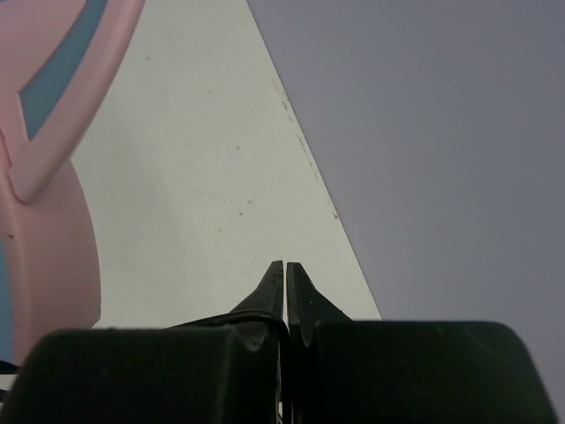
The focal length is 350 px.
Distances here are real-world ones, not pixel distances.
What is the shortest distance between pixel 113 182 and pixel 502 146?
50.6 cm

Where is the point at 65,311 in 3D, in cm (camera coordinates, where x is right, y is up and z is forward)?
(-4.9, -2.2, 7.7)

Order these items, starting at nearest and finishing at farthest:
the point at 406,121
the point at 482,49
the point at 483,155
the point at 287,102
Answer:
the point at 482,49 → the point at 483,155 → the point at 406,121 → the point at 287,102

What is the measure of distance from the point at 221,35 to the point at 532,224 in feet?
1.830

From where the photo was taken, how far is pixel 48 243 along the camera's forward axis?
7.2 cm

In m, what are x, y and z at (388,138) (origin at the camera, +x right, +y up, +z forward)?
(0.165, 0.123, 0.559)

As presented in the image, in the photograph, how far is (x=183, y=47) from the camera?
1.736 feet

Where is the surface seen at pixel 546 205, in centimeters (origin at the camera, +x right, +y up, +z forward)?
(34.0, 1.2, 44.9)

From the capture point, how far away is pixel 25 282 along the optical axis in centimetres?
6.7

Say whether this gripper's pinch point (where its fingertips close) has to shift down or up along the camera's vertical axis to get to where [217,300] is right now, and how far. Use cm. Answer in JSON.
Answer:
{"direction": "down", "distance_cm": 9.8}

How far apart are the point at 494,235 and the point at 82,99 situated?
0.563 metres

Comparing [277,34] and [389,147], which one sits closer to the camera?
[389,147]

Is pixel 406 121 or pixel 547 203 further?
pixel 406 121

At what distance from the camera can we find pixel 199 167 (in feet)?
1.672

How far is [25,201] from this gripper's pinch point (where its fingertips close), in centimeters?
9.9

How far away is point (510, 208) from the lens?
479 millimetres

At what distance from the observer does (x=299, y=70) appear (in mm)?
620

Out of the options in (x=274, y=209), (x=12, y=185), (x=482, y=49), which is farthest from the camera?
(x=274, y=209)

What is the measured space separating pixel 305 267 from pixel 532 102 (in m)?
0.398

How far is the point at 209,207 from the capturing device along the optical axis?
0.508 m

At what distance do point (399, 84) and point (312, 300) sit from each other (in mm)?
497

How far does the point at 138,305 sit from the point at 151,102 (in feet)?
0.894

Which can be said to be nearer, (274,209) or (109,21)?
(109,21)

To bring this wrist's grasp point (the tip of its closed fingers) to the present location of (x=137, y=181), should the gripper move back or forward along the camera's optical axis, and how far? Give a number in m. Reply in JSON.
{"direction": "forward", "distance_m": 0.299}

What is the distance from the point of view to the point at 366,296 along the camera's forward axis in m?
0.697

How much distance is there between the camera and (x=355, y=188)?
2.093 feet

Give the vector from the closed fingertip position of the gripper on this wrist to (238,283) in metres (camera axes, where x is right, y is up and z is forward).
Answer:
(-0.069, -0.078, 0.366)
